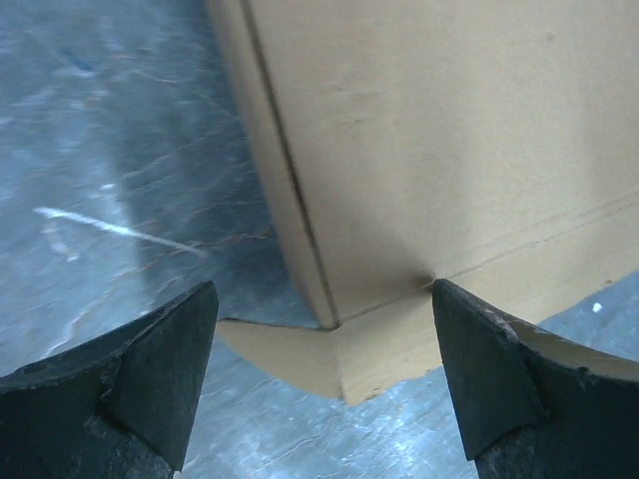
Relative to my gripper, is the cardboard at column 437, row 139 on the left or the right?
right
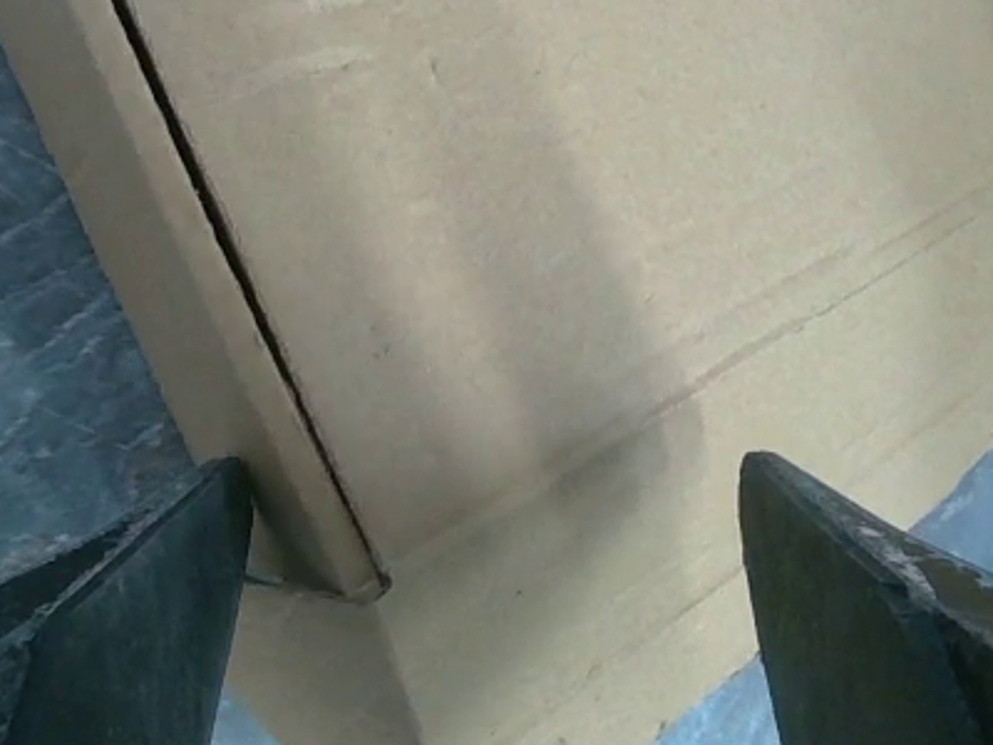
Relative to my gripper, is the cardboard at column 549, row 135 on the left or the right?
right
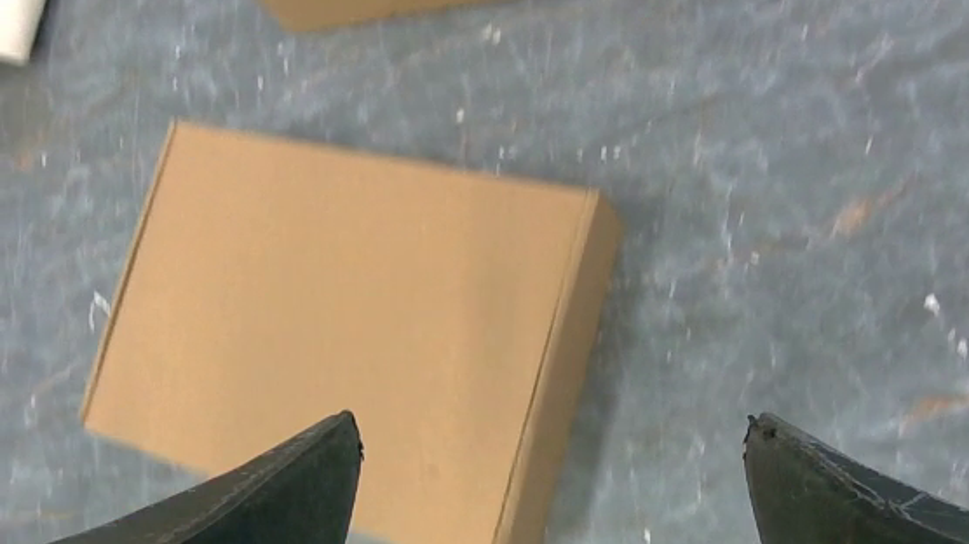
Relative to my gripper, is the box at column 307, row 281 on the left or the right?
left
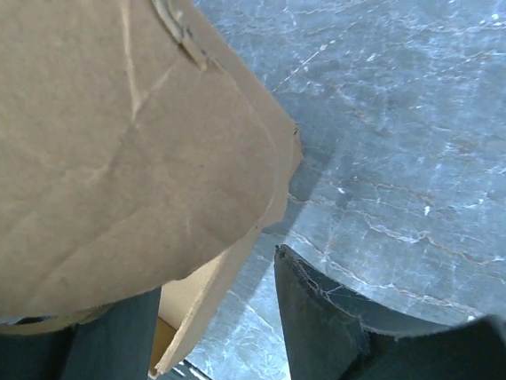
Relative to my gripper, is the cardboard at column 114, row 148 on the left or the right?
left
